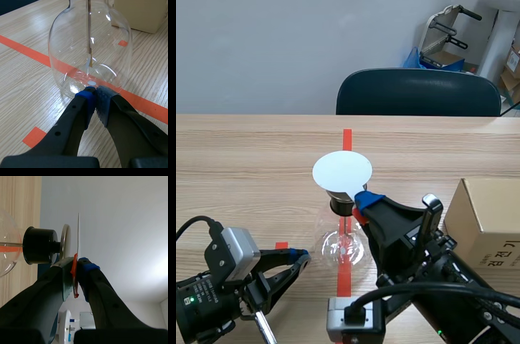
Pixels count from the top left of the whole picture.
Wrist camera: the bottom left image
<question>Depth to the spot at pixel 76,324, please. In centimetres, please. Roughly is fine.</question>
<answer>248</answer>
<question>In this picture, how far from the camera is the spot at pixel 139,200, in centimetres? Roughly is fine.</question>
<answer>96</answer>
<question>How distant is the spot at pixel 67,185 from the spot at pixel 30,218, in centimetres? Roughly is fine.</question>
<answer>57</answer>
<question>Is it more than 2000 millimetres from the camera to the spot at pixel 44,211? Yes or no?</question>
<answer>No.</answer>
